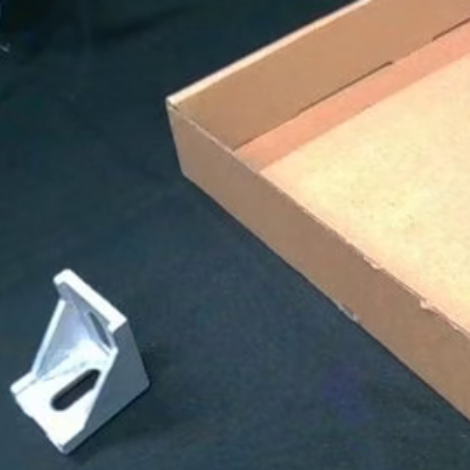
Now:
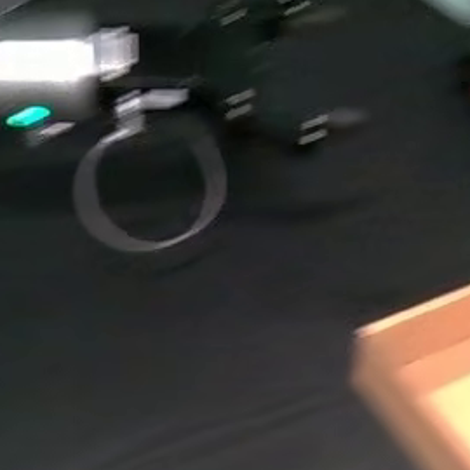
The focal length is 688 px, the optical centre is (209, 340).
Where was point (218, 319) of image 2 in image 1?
[32, 146]
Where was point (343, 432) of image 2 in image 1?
[177, 224]
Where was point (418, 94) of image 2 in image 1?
out of view
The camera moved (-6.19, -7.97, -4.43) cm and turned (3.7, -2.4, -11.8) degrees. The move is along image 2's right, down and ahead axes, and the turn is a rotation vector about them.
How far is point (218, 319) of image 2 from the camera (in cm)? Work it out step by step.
Same point in image 1: (32, 146)
Lens distortion: small
With the camera's turn undone = (32, 146) rotated by (-3.7, 2.4, 11.8) degrees = (103, 166)
Parallax in y = 166 − 319 = -153 px
Pixels from centre = 166 − 340 = -174 px
Depth = (focal length × move down − pixels from centre × move ahead) ÷ parallax = (688 × (-7.97) − (-174) × (-4.43)) ÷ (-153) = (-5483.36 − 770.82) ÷ (-153) = -6254.18 ÷ (-153) = 40.9 cm
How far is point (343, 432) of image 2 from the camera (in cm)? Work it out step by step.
Same point in image 1: (177, 224)
Lens distortion: small
With the camera's turn undone = (177, 224) rotated by (-3.7, 2.4, 11.8) degrees = (225, 268)
Parallax in y = 268 − 432 = -164 px
Pixels from centre = 268 − 340 = -72 px
Depth = (focal length × move down − pixels from centre × move ahead) ÷ parallax = (688 × (-7.97) − (-72) × (-4.43)) ÷ (-164) = (-5483.36 − 318.96) ÷ (-164) = -5802.32 ÷ (-164) = 35.4 cm
